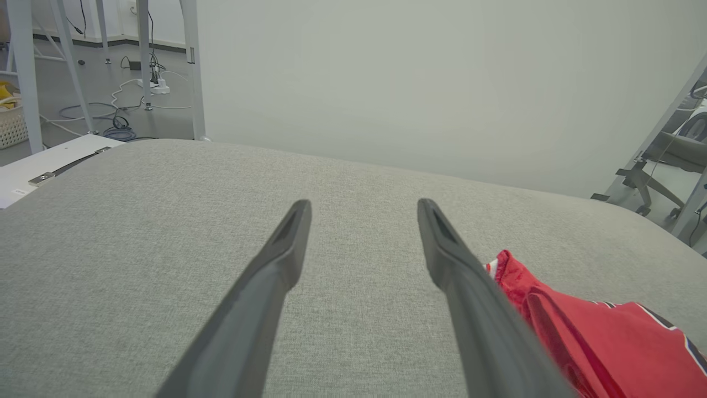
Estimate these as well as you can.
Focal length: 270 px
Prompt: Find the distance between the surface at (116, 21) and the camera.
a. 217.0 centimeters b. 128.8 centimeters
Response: a.

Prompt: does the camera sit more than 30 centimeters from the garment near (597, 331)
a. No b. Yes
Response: a.

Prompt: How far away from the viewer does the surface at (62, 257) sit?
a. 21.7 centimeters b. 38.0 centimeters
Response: a.

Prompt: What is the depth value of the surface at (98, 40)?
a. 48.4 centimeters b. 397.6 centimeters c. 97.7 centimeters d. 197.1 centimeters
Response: d.

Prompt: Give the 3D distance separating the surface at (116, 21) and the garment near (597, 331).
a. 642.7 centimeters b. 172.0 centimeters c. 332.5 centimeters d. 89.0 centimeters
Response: c.

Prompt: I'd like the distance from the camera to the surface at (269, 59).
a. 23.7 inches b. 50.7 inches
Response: a.

